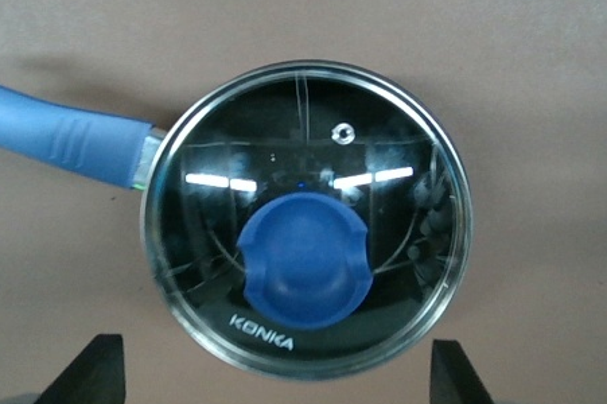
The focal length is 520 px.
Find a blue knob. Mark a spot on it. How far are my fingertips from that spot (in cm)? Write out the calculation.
Where the fingertips would meet: pixel (278, 368), depth ≈ 16.4 cm
Blue knob: pixel (304, 259), depth ≈ 23.3 cm
Ahead = object depth - fingertip depth = 23.3 - 16.4 = 6.9 cm
Right of the fingertips ≈ 0.8 cm
Down from the fingertips ≈ -2.3 cm
Total distance = √(ahead² + right² + down²) = √(6.9² + 0.8² + (-2.3)²) = 7.3 cm
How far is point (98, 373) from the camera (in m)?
0.132
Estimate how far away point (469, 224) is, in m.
0.279
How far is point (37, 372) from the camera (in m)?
0.383
